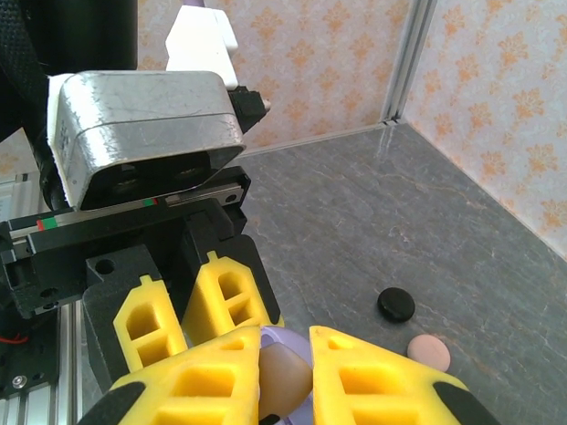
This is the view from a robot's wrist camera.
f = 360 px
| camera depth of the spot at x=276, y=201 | 62.9 centimeters |
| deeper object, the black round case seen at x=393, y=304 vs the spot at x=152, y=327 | the black round case seen at x=393, y=304 |
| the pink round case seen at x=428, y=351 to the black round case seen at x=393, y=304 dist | 7.0 centimeters |
